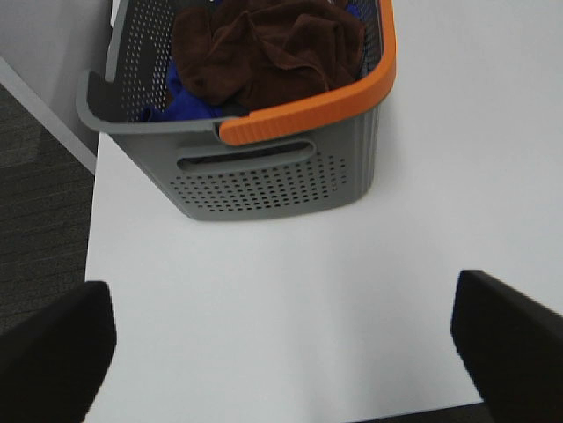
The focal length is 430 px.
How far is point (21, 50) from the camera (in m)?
0.52
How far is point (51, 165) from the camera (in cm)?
154.2
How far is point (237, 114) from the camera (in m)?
0.50
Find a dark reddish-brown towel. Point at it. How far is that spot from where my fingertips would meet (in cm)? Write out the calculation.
Where the fingertips would meet: at (279, 306), depth: about 12.1 cm
Dark reddish-brown towel: at (260, 53), depth: about 48.9 cm
Ahead = object depth - fingertip depth = 48.9 - 12.1 = 36.8 cm
Right of the fingertips: about -2.1 cm
Down from the fingertips: about -18.8 cm
Straight-line distance = sqrt(ahead^2 + right^2 + down^2) = sqrt(36.8^2 + (-2.1)^2 + (-18.8)^2) = 41.4 cm
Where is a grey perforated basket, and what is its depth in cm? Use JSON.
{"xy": [318, 169], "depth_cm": 40.2}
